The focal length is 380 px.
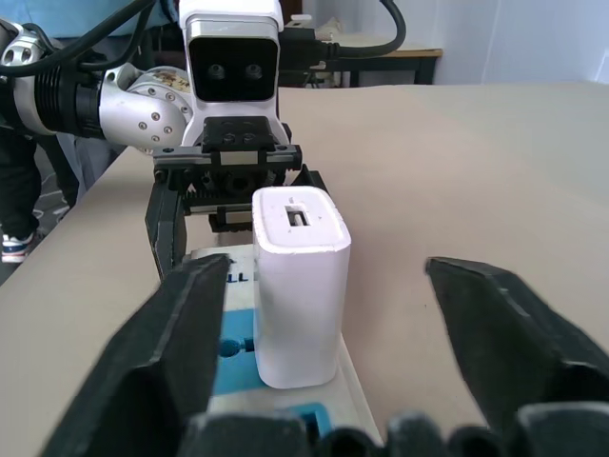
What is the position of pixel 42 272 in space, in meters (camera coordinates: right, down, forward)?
(-0.158, 0.028, 0.230)

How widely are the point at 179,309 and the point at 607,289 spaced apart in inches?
9.37

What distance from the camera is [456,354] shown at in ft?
0.299

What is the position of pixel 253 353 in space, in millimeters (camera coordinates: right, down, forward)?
(-15, 42, 125)

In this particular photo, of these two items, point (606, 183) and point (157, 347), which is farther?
point (606, 183)

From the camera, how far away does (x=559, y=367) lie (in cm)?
6.1

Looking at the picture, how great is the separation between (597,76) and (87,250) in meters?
0.926

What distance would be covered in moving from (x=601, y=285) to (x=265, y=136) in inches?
8.09

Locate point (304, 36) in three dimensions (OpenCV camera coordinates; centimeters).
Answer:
(0.3, -9.9, 19.4)

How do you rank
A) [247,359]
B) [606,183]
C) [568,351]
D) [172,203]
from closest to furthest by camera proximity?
1. [568,351]
2. [247,359]
3. [172,203]
4. [606,183]

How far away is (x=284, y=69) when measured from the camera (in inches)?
7.97

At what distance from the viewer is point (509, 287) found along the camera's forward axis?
7.5 cm

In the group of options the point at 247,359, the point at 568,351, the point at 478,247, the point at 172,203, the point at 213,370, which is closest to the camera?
the point at 568,351

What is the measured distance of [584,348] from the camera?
0.062 meters

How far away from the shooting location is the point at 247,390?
0.371ft

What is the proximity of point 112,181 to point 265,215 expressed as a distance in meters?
0.298

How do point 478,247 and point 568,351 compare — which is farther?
point 478,247

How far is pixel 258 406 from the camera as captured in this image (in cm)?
10.7

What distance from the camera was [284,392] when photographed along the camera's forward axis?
0.364 ft

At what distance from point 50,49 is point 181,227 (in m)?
0.185

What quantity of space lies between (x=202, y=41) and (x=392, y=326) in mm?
159

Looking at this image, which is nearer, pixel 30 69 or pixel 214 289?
pixel 214 289

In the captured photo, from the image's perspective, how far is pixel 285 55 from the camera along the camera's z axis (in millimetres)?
198
